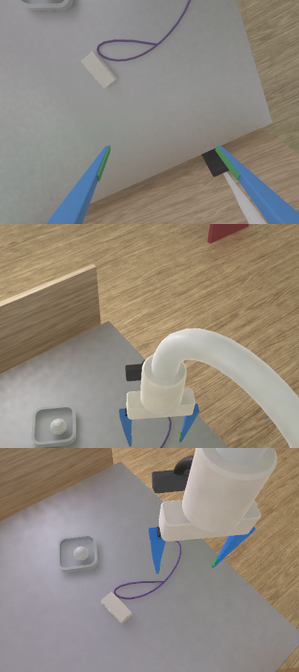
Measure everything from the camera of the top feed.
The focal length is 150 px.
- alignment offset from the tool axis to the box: 130 mm left; 39 mm up
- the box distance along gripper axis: 267 mm
